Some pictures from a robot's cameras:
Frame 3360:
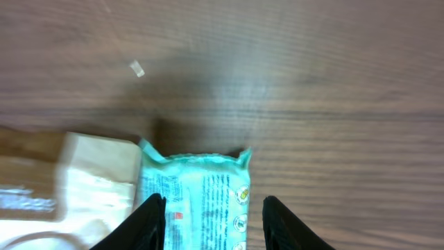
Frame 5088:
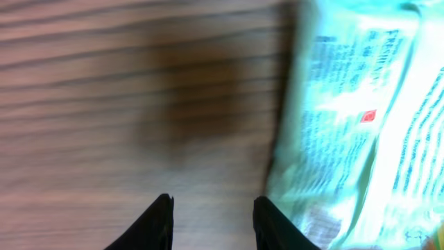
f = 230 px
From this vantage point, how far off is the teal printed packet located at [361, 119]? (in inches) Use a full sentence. The camera's distance to the teal printed packet located at [361, 119] comes out to 4.4 inches.
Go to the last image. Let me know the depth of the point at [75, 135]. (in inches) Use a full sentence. Looking through the camera, the point at [75, 135] is about 4.0 inches away.
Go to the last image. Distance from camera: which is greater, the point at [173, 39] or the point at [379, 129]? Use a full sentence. Comparing the point at [379, 129] and the point at [173, 39], the more distant object is the point at [379, 129].
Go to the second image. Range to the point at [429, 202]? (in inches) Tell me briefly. The camera depth at the point at [429, 202] is 5.1 inches.
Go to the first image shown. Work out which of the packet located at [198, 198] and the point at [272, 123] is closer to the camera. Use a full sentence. The packet located at [198, 198] and the point at [272, 123] differ in depth, and the closer of them is the packet located at [198, 198].
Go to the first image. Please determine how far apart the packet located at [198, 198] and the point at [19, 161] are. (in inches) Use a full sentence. The real-world distance between the packet located at [198, 198] and the point at [19, 161] is approximately 4.6 inches.
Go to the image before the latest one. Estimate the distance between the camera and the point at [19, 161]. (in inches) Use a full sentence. From where the picture was taken, the point at [19, 161] is about 5.6 inches away.
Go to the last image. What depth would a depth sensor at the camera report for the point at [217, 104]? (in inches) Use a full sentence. Relative to the camera, the point at [217, 104] sits at a depth of 4.1 inches.
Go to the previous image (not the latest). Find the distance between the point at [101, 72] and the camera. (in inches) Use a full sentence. The picture puts the point at [101, 72] at a depth of 6.4 inches.
